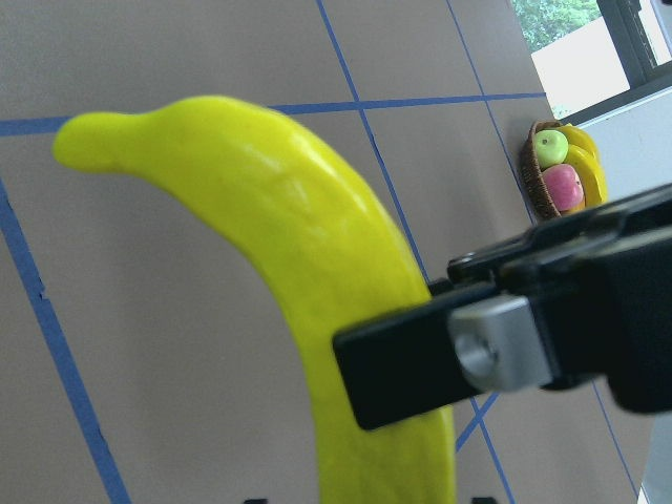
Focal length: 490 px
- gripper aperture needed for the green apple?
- 6.5 centimeters
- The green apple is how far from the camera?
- 89.5 centimeters
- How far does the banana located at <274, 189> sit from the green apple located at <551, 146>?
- 90.4 centimeters
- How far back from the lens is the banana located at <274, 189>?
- 11.0 centimeters
